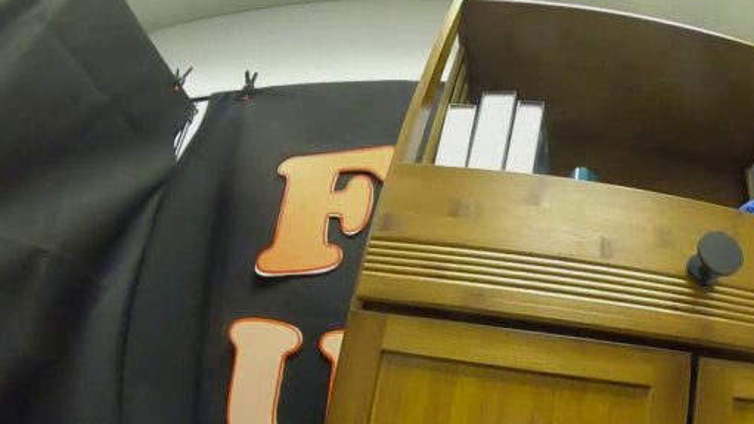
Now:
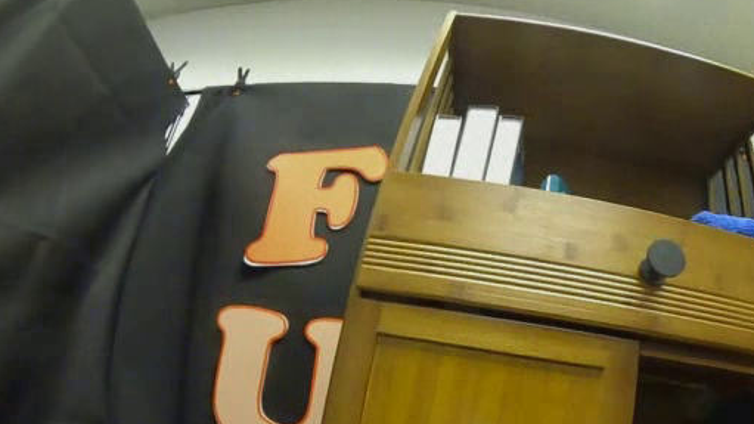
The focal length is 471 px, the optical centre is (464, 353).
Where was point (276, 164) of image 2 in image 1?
[287, 168]
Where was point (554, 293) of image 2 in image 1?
[587, 298]
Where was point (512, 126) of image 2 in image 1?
[532, 113]
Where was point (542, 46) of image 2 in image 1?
[559, 29]
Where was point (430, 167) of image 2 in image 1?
[443, 159]
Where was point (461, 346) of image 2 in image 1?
[480, 362]
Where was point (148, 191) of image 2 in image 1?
[157, 200]
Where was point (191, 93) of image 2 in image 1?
[198, 100]
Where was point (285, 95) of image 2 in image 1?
[295, 97]
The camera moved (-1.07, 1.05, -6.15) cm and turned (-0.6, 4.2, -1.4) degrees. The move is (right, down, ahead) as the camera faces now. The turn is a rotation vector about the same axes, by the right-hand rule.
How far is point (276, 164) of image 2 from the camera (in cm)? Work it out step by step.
In image 1: (287, 168)
Lens distortion: too large to triangulate
Depth ≈ 85.2 cm
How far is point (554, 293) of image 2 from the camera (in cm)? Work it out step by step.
In image 1: (587, 298)
Lens distortion: too large to triangulate
Depth ≈ 40.8 cm
